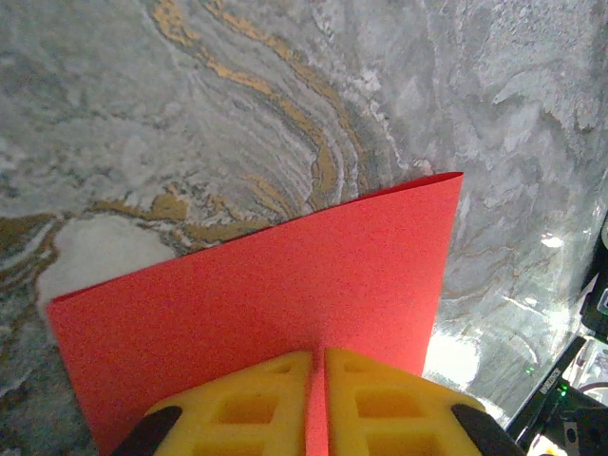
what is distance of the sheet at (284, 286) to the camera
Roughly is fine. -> It's roughly 77 mm from the lens.
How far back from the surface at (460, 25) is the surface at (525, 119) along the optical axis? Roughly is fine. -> Around 42 mm deeper.
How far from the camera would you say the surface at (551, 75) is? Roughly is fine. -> The camera is 130 mm from the surface at (551, 75).
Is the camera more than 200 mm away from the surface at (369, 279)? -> No.
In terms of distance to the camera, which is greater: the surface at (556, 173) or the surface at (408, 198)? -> I'd go with the surface at (556, 173).
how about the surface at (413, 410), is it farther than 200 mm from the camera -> No.
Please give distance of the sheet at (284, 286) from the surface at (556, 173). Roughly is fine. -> I'd say 159 mm.
